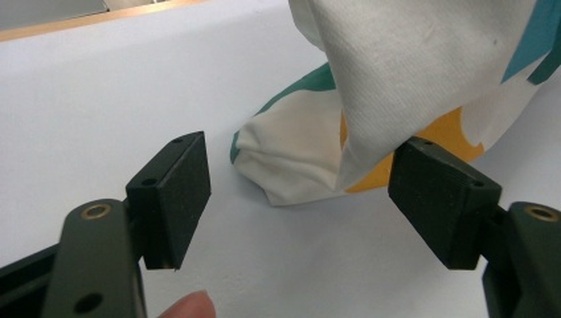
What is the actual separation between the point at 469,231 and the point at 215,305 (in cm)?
14.7

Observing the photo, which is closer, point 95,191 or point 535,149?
point 95,191

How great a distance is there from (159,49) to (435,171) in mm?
313

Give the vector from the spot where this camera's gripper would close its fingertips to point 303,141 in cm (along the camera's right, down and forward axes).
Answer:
(0.9, -0.6, 6.0)

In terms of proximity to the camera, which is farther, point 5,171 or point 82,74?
point 82,74

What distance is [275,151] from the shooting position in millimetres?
168

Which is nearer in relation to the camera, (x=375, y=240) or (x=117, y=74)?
(x=375, y=240)

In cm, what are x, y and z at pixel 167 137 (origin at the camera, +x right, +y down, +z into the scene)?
(-9.5, -1.9, 24.0)

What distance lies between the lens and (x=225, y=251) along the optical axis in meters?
0.189

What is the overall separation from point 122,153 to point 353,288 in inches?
7.78

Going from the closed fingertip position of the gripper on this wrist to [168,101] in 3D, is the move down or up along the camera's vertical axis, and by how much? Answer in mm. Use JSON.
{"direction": "up", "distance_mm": 49}

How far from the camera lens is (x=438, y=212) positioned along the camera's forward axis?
0.272 ft

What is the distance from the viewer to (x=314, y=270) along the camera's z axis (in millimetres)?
187

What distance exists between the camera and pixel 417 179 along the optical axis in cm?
9.3

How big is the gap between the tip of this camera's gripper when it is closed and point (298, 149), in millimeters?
58

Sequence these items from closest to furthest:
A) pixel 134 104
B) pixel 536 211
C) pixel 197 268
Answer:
pixel 536 211 < pixel 197 268 < pixel 134 104

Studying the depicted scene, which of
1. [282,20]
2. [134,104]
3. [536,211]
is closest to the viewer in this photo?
[536,211]

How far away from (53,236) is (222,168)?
118mm

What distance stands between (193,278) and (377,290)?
11.6cm

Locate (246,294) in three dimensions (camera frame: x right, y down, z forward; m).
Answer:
(-0.021, 0.083, 0.175)

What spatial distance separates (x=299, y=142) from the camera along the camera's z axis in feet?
0.549

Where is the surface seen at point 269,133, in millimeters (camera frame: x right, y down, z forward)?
(-7, -15, 170)

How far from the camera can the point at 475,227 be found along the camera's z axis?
0.075 meters

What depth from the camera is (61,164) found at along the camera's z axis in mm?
215

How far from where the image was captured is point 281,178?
0.622 ft

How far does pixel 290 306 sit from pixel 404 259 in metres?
0.084

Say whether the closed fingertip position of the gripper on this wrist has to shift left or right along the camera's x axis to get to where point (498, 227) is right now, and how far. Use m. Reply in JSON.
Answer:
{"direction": "right", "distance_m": 0.049}
